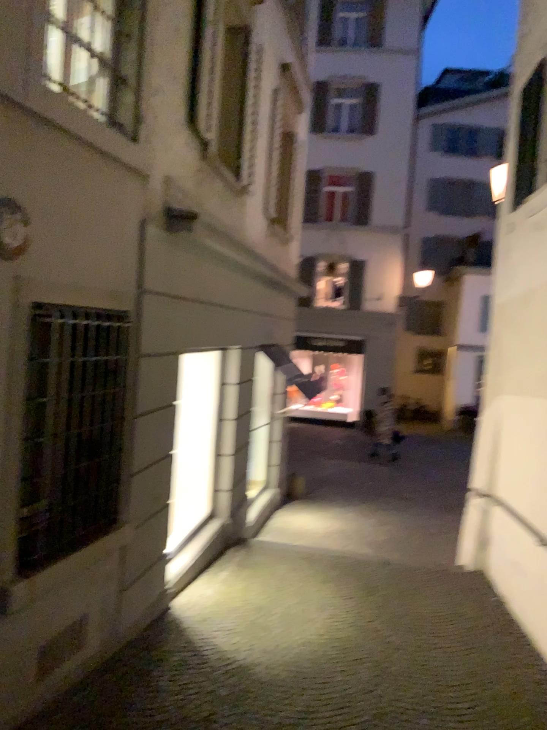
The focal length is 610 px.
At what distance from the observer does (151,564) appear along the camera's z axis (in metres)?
4.76

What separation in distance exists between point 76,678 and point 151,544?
1.17 m

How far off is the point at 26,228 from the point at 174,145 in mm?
1961

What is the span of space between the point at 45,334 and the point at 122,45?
2.03m

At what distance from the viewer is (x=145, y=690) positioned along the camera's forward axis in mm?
3686

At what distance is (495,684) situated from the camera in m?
4.16

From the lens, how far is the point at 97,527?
12.6 ft

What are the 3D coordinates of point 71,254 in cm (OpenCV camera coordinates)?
(-110, -57, 333)

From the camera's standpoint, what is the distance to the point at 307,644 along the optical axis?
179 inches

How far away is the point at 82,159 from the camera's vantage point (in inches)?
133

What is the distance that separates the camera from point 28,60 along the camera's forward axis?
2846 millimetres

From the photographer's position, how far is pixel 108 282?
376 centimetres

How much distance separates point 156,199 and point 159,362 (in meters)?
1.21

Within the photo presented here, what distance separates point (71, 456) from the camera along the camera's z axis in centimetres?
371

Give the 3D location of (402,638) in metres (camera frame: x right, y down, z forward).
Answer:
(1.01, 2.20, 4.75)

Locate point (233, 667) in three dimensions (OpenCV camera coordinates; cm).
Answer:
(-26, 210, 411)
